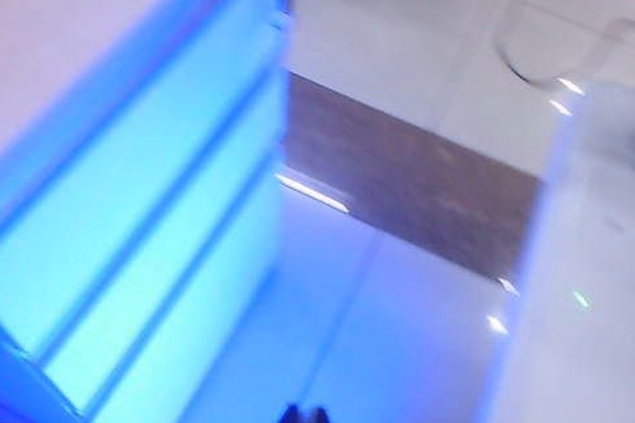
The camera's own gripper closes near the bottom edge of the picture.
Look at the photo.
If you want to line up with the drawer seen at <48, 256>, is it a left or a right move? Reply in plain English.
For the drawer seen at <48, 256>, it's left.
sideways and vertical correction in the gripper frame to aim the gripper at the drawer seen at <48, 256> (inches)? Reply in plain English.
It's 8.4 inches left and 6.7 inches down.
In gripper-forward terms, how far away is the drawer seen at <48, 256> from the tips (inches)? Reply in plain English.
10.7 inches forward.
